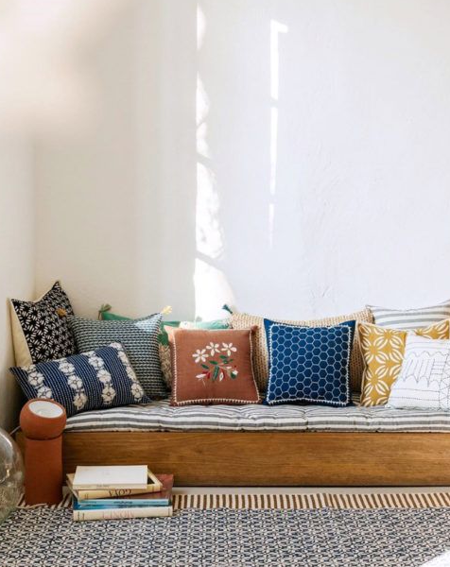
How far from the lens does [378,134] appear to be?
4.84 metres

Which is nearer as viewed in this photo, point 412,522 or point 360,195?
point 412,522

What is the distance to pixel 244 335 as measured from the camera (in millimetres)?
4504

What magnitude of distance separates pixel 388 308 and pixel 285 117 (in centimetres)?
128

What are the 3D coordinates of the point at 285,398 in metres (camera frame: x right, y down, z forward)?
(0.32, 0.60, 4.34)

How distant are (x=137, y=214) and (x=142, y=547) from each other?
7.09ft

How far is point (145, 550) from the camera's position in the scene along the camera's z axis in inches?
128

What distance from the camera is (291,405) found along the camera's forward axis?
14.2ft

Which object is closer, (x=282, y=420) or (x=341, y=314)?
(x=282, y=420)

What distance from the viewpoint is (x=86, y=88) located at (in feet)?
15.8

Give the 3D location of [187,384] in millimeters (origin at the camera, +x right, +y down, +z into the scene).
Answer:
(-196, 528, 4335)

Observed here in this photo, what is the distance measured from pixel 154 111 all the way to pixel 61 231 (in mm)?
896

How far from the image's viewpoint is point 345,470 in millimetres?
3987

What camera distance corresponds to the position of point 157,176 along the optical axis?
485cm

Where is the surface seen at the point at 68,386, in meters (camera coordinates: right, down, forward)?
(-0.78, 0.51, 4.11)

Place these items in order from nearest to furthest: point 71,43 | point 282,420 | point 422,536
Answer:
1. point 422,536
2. point 282,420
3. point 71,43

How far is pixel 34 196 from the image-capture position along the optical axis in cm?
483

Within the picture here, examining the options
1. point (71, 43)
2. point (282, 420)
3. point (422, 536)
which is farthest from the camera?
point (71, 43)

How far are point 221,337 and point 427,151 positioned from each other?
166 cm

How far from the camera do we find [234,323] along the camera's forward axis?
186 inches

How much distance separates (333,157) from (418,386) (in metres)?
1.47

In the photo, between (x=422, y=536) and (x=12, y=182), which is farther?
(x=12, y=182)

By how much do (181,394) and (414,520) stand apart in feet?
4.48
